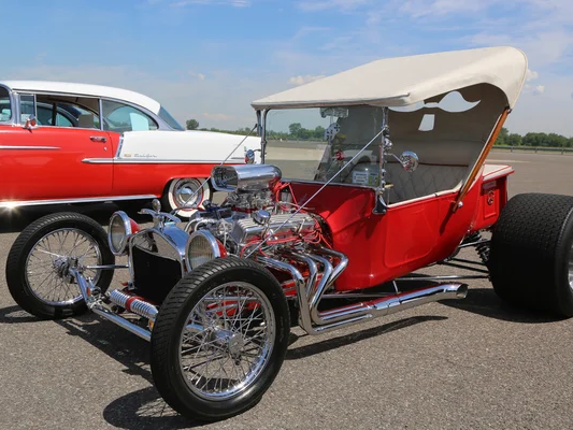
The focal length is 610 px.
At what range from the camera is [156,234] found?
3.95 m

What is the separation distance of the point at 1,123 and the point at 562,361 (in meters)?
7.02

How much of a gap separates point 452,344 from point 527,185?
13409 mm

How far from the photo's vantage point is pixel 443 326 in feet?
15.2

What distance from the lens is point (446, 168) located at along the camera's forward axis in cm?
546

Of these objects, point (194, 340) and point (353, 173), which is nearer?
point (194, 340)

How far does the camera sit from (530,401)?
11.1ft

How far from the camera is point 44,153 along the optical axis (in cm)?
797

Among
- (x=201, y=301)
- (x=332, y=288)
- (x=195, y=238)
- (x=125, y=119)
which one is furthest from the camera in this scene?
(x=125, y=119)

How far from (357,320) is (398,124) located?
257 cm

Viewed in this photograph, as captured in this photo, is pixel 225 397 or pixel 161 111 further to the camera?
pixel 161 111

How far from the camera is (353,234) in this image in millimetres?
4246

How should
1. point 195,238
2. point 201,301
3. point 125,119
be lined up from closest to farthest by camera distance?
point 201,301 → point 195,238 → point 125,119

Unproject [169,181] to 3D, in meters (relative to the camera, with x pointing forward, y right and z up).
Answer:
(9.39, -1.81, 0.52)

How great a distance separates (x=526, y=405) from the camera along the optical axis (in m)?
3.32

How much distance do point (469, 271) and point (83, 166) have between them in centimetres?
522

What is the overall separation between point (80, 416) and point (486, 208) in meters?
3.80

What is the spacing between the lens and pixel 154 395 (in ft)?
11.1

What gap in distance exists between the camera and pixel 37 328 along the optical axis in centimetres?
438

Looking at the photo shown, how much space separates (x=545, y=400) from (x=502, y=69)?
2621 millimetres

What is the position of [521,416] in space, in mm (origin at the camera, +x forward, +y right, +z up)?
(3205, 1246, -1067)

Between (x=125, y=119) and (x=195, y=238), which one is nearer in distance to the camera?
(x=195, y=238)

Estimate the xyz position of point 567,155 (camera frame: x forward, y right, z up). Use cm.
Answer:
(4415, 2047, 435)
